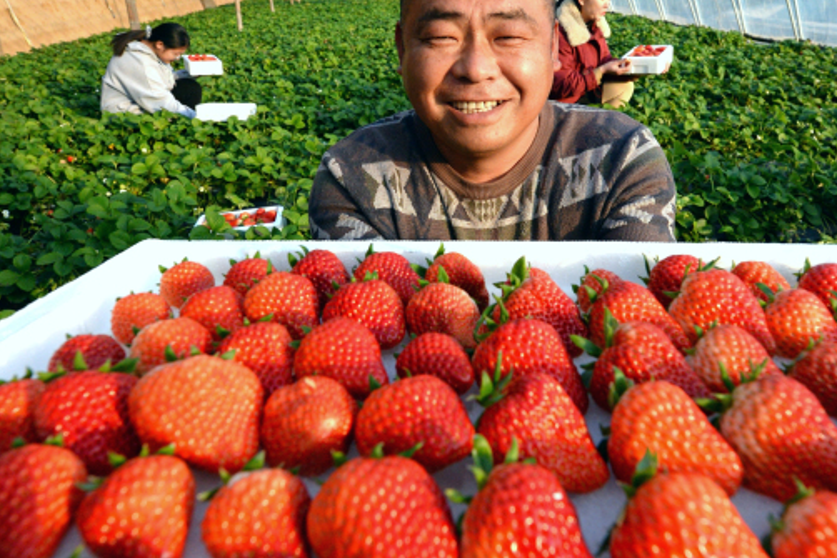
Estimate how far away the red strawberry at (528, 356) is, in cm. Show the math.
Opposite edges: (471, 360), (585, 391)
Actual span ≈ 6.2 cm
Span in the image = √((585 − 471)² + (391 − 360)²) = 118 px
Focal length ≈ 570 px
Depth = focal length × actual span / span in the image = 570 × 6.2 / 118 = 29.9 cm
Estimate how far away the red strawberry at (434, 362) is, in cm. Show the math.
Opposite edges: (396, 357), (473, 379)
Actual span ≈ 4.3 cm
Span in the image = √((473 − 396)² + (379 − 357)²) = 80 px
Depth = focal length × actual span / span in the image = 570 × 4.3 / 80 = 30.6 cm
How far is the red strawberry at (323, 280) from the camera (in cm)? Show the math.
Opposite edges: (288, 254), (328, 299)
Actual span ≈ 4.2 cm
Span in the image = √((328 − 288)² + (299 − 254)²) = 60 px
Depth = focal length × actual span / span in the image = 570 × 4.2 / 60 = 39.9 cm
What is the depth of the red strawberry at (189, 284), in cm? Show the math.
Opposite edges: (162, 295), (206, 267)
Actual span ≈ 3.7 cm
Span in the image = √((206 − 162)² + (295 − 267)²) = 52 px
Depth = focal length × actual span / span in the image = 570 × 3.7 / 52 = 40.6 cm
